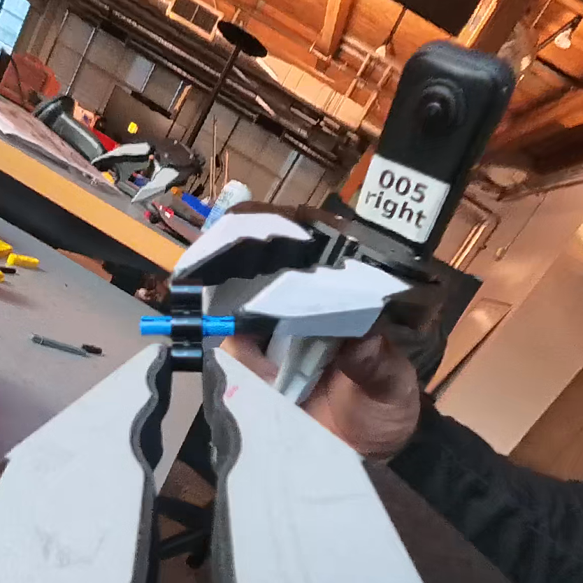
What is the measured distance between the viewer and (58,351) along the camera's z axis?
36.1 centimetres

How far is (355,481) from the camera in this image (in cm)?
8.9

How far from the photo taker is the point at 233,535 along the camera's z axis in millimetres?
75

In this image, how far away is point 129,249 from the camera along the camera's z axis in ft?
2.258
